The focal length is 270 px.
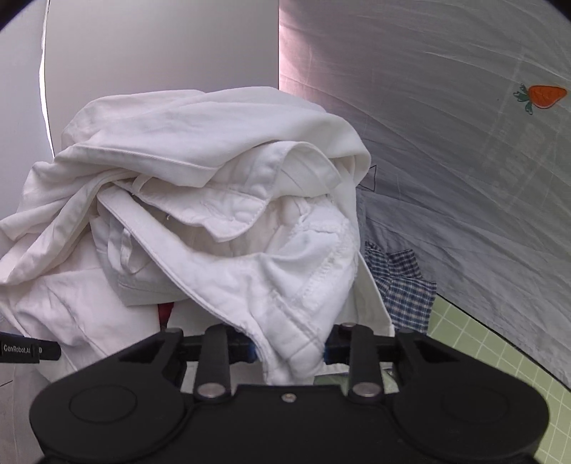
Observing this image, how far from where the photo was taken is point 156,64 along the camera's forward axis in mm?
283

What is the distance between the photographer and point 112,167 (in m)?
0.15

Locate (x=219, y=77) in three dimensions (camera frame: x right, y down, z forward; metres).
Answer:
(-0.116, -0.274, 0.354)

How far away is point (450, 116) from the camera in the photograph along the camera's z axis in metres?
0.28

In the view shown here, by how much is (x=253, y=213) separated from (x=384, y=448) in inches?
4.89

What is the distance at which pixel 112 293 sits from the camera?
17.3 centimetres

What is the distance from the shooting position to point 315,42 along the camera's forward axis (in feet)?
1.16

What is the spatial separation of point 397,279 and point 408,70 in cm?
29.0

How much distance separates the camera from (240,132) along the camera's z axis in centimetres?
15.1

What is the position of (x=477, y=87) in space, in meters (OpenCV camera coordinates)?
(0.232, -0.199, 0.226)

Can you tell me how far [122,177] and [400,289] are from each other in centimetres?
31.5

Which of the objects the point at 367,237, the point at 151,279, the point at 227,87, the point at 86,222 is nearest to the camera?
the point at 151,279

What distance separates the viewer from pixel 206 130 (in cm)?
15.0

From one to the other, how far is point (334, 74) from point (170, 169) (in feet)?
1.21

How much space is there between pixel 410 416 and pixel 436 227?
1.334 ft

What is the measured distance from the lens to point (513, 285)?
0.30 m

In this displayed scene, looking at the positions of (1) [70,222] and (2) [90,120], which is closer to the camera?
(1) [70,222]

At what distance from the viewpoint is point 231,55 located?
0.34m

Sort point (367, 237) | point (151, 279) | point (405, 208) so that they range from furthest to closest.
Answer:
point (367, 237) → point (405, 208) → point (151, 279)

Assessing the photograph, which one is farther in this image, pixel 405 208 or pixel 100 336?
pixel 405 208

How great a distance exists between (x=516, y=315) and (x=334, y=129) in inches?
14.89

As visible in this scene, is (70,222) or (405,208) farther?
(405,208)

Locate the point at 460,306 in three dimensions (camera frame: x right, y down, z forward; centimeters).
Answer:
(26.8, 9.2, 35.5)
